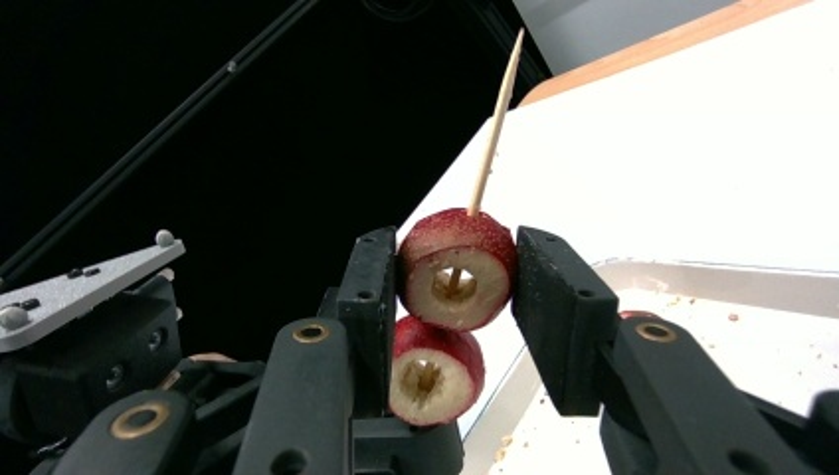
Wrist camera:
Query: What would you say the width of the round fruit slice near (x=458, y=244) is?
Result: 2.4 cm
